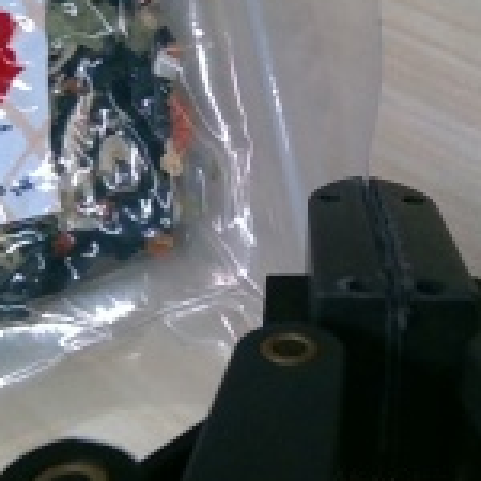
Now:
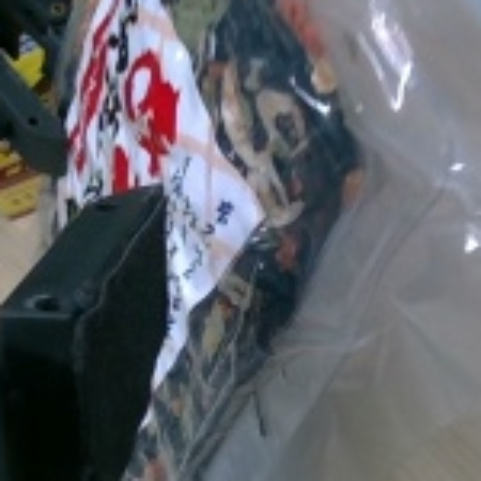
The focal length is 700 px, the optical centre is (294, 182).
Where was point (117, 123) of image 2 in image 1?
moved
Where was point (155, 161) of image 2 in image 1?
moved
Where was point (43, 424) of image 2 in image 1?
on the gripper
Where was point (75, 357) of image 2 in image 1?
on the gripper
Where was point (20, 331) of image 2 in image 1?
on the gripper
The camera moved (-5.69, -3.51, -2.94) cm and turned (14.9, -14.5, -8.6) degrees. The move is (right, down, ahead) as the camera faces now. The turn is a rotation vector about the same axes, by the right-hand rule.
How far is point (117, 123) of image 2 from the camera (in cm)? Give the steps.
Same point in image 1: it moved, so can't triangulate
Depth by eye ≈ 15.8 cm
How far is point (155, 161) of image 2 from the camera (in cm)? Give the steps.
Same point in image 1: it moved, so can't triangulate
Depth by eye ≈ 14.5 cm
